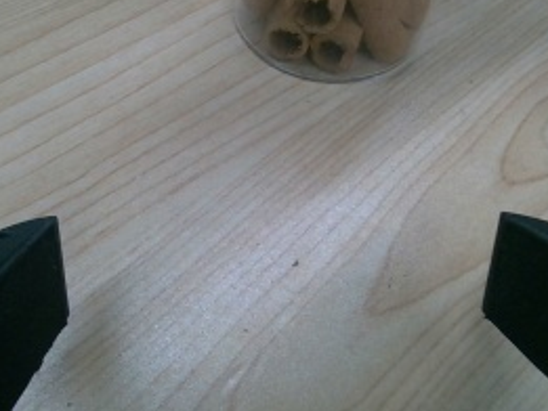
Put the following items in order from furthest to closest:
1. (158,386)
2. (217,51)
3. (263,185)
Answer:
(217,51)
(263,185)
(158,386)

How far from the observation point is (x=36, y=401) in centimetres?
8.6

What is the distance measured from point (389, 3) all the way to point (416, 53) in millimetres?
29

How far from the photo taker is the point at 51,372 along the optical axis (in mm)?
89

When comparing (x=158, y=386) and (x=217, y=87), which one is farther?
(x=217, y=87)

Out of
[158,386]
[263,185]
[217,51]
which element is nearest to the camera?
[158,386]

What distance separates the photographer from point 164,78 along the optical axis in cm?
12.9

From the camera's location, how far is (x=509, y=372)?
0.332 ft

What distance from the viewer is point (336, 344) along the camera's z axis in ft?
0.326

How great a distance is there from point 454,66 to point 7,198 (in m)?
0.131

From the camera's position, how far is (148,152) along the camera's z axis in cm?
11.7

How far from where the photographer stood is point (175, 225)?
0.355 feet

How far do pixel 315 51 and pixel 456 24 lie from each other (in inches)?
2.14

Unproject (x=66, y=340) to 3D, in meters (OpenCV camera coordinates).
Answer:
(-0.044, 0.029, 0.092)

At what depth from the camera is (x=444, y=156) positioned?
12.6cm

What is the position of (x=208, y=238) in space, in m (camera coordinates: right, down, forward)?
(-0.016, 0.008, 0.108)

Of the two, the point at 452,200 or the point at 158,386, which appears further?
the point at 452,200

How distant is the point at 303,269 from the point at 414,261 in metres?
0.027

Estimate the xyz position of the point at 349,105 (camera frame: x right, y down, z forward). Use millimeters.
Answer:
(21, -28, 131)

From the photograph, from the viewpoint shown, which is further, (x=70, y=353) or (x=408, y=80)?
(x=408, y=80)

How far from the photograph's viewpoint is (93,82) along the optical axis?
0.126 meters

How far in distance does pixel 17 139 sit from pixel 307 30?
3.24 inches

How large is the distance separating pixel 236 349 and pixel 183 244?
27 mm
